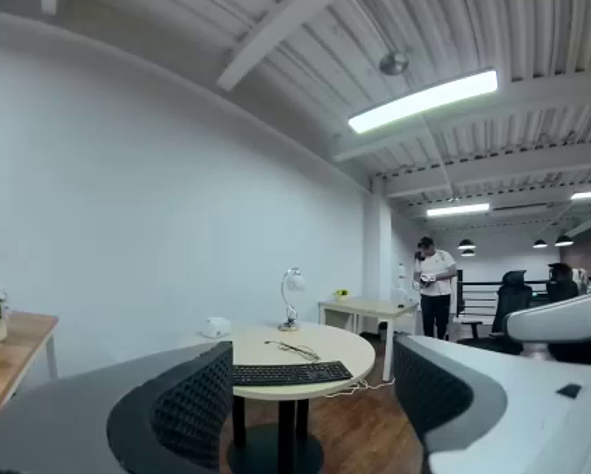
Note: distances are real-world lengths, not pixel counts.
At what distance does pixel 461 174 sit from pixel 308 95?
269.5 centimetres

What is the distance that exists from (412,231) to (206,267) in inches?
207.63

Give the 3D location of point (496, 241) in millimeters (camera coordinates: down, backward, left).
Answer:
(103, -3834, -4887)

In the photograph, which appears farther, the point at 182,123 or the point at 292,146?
the point at 292,146

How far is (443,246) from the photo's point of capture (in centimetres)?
479.0

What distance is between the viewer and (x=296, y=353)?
903 millimetres

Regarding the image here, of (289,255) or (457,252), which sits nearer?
(289,255)

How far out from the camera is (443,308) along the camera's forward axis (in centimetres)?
226.6

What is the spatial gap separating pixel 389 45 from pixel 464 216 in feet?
15.856

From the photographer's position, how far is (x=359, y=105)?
6.921 ft

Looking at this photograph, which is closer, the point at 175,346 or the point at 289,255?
the point at 175,346

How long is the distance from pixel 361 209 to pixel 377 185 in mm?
654

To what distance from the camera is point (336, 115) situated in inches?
91.80

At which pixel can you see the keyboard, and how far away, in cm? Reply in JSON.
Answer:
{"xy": [288, 372], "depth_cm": 69.6}

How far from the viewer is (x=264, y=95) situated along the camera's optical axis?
6.612ft

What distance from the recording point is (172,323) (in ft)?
4.498

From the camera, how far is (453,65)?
129.4 cm

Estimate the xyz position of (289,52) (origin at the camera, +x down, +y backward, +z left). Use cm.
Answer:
(-163.5, -152.4, 8.8)
